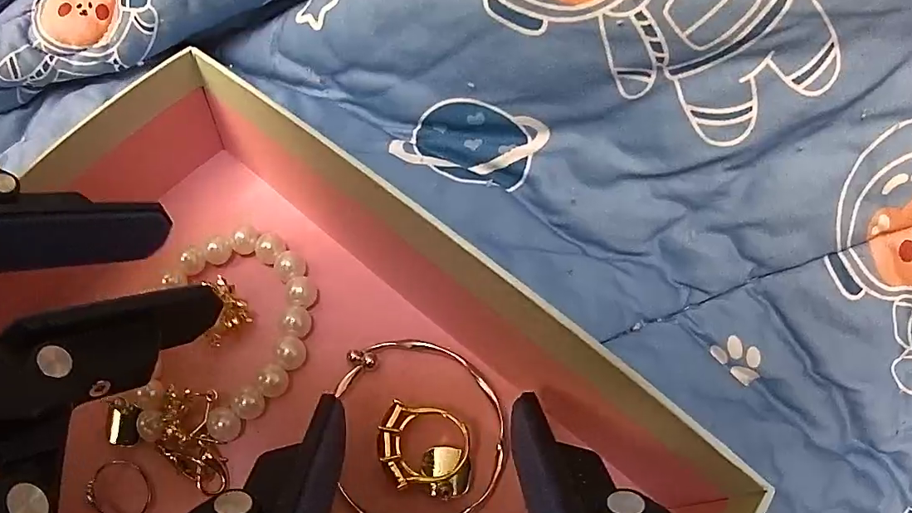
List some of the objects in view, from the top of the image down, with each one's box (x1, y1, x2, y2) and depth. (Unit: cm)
- white pearl bracelet: [138, 224, 318, 444]; 12.9 cm
- gold charm jewelry: [153, 385, 229, 497]; 12.6 cm
- gold charm jewelry: [378, 399, 472, 499]; 12.8 cm

